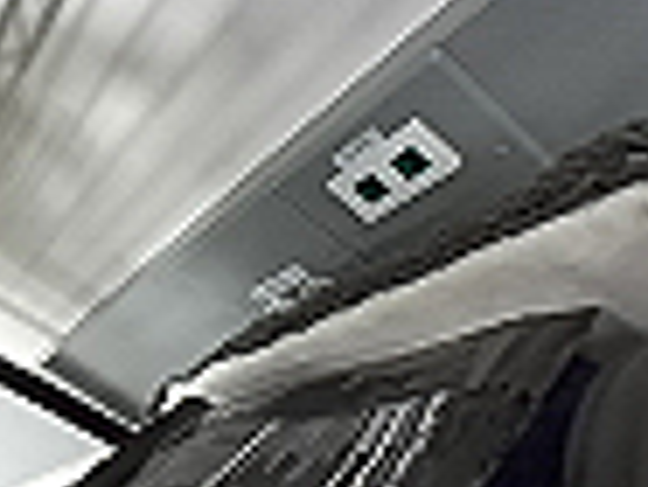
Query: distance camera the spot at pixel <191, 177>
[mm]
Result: Estimated at 410 millimeters.
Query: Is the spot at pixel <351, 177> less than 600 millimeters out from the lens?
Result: Yes.
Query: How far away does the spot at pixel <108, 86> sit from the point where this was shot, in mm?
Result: About 374 millimeters from the camera.
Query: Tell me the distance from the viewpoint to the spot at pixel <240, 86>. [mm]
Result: About 341 millimeters.
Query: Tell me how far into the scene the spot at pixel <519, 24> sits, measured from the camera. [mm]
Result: Depth: 216 millimeters.
